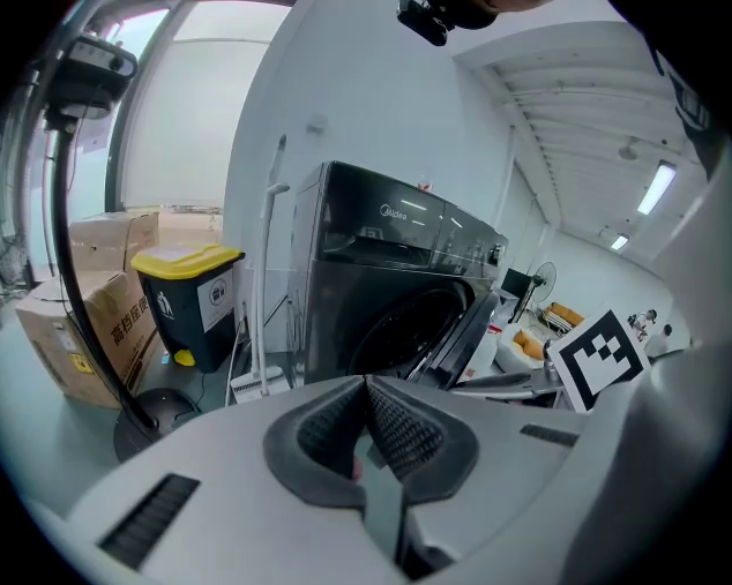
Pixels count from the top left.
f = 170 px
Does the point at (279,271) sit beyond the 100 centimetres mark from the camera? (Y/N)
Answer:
N
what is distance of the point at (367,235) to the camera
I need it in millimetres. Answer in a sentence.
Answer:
The point at (367,235) is at a depth of 252 millimetres.
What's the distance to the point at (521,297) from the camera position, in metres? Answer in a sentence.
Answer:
In camera coordinates, the point at (521,297) has a depth of 2.245 metres.
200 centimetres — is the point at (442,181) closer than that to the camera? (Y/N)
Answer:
Y
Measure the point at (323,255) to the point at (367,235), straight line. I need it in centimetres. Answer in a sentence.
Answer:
A straight line from the point at (323,255) to the point at (367,235) would be 7.1 centimetres long.
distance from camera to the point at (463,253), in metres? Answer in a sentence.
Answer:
The point at (463,253) lies at roughly 0.354 metres from the camera.
